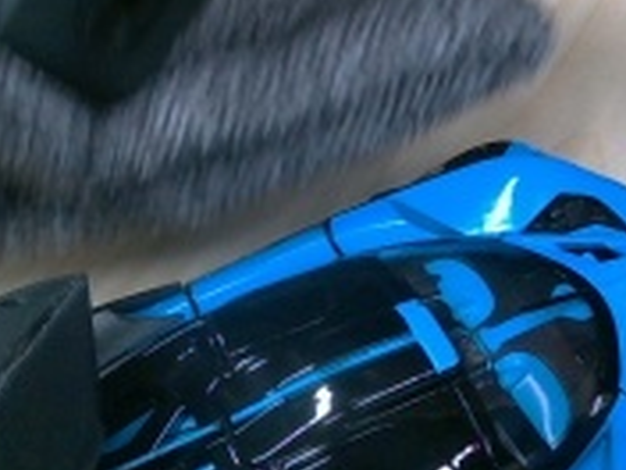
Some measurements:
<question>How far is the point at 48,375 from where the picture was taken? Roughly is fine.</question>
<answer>about 77 mm</answer>
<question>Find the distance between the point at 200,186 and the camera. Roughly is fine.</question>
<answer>about 133 mm</answer>
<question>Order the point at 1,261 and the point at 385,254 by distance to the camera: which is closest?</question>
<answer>the point at 385,254</answer>
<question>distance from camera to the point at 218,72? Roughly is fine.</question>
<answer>about 125 mm</answer>
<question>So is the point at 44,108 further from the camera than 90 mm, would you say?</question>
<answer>yep</answer>
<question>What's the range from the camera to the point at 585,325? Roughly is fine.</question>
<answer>about 103 mm</answer>
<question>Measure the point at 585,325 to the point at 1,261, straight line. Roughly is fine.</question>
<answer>about 111 mm</answer>
